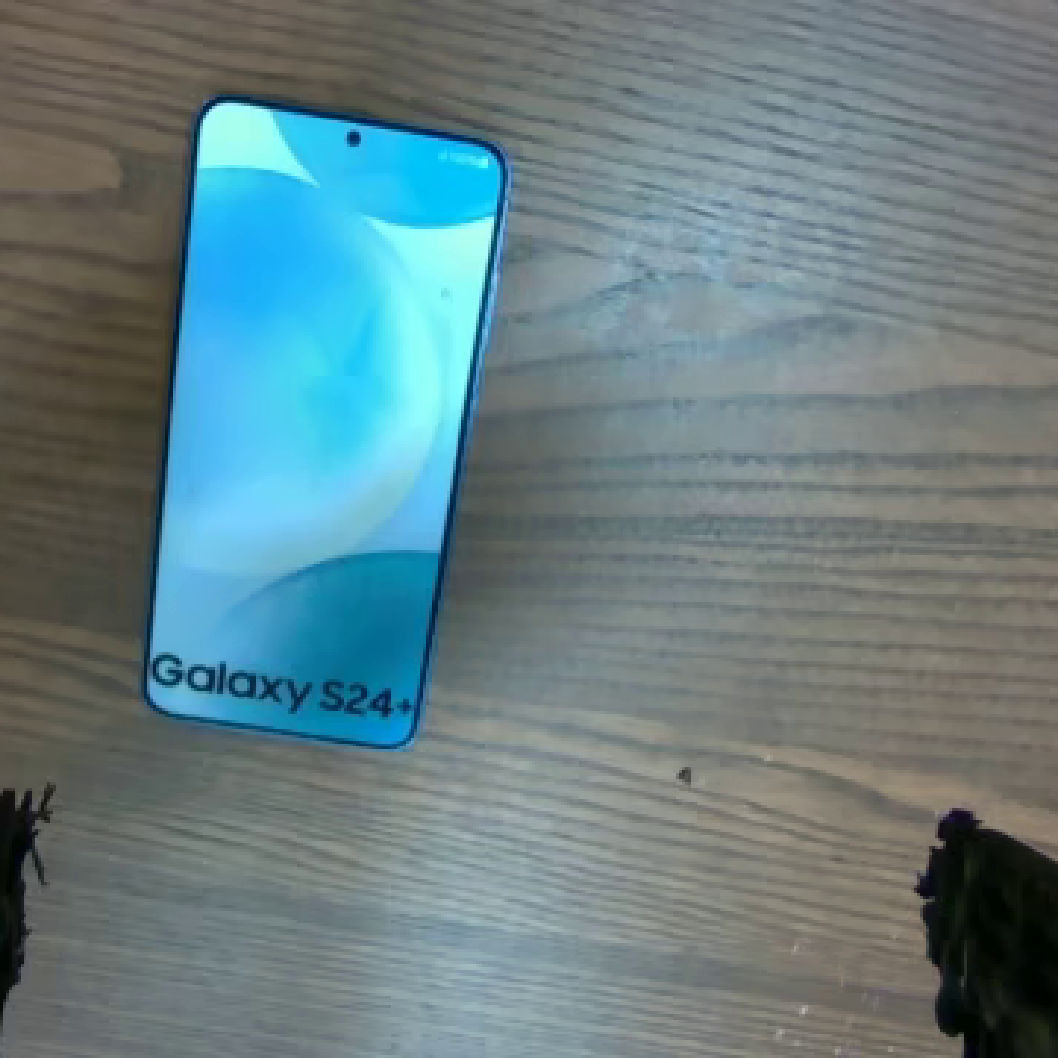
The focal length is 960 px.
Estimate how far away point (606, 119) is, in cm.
23.1
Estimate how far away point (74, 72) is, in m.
0.225
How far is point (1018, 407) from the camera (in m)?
0.251
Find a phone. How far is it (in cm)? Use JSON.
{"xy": [345, 207], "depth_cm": 22.5}
